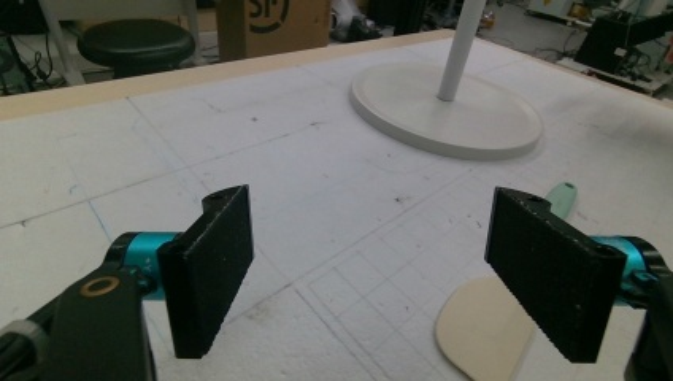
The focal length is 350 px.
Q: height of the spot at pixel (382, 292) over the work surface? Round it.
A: It's 0 cm up.
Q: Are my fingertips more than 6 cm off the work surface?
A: Yes
